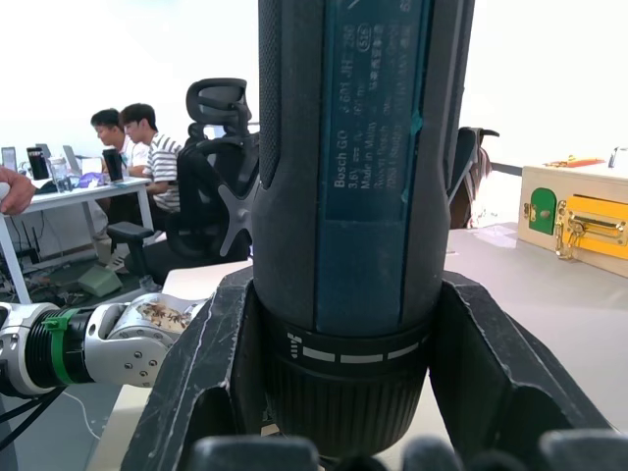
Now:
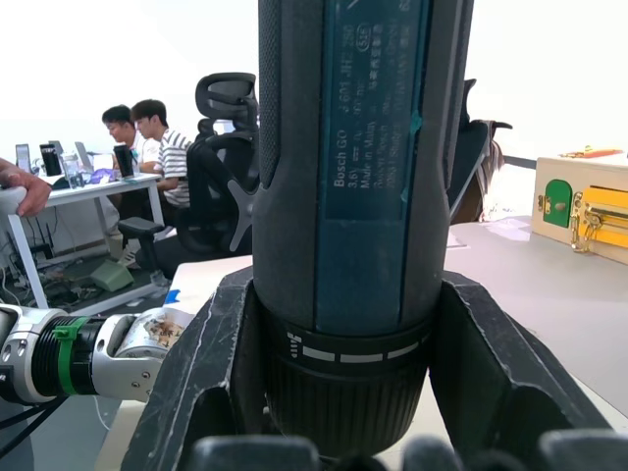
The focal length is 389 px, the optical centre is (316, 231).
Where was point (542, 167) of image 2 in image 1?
[527, 175]
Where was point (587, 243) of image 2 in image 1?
[571, 250]
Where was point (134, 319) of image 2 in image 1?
moved
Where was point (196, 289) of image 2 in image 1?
[187, 296]
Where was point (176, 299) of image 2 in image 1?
hidden
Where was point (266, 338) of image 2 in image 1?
on the gripper
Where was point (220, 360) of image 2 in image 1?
on the gripper
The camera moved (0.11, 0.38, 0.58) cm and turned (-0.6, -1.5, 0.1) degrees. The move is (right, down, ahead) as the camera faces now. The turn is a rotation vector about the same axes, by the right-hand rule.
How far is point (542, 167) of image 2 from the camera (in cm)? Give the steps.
Match in image 1: (527, 175)
Lens distortion: small
Corrected for the turn = (527, 175) rotated by (0.6, 1.5, -0.1) degrees = (541, 170)
Shift in y = 170 - 167 = 3 px, too small to triangulate
Estimated depth: about 63.0 cm
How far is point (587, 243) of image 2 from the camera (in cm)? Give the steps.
Match in image 1: (571, 250)
Lens distortion: small
Corrected for the turn = (571, 250) rotated by (0.6, 1.5, -0.1) degrees = (586, 246)
Shift in y = 246 - 243 = 3 px, too small to triangulate
Estimated depth: about 56.1 cm
